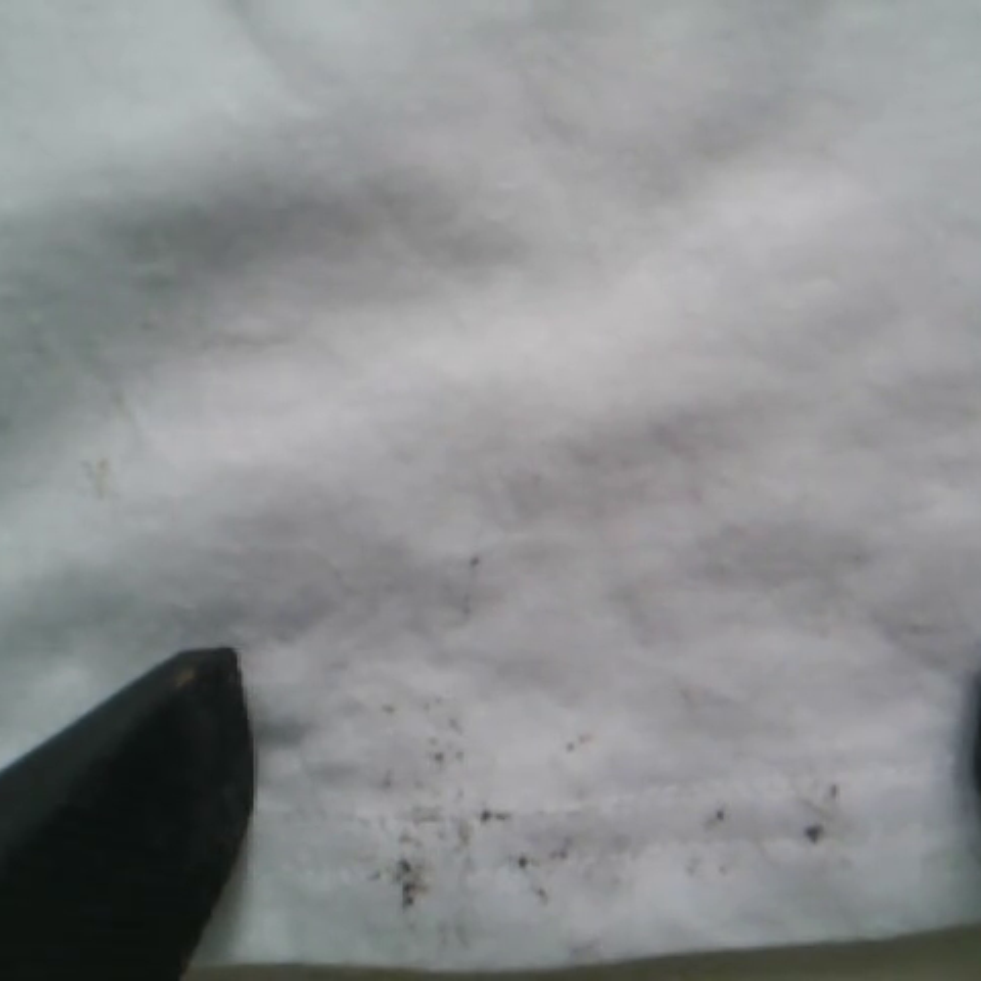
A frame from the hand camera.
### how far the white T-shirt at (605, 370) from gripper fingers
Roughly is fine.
4 cm

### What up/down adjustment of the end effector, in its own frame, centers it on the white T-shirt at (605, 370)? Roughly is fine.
4 cm up

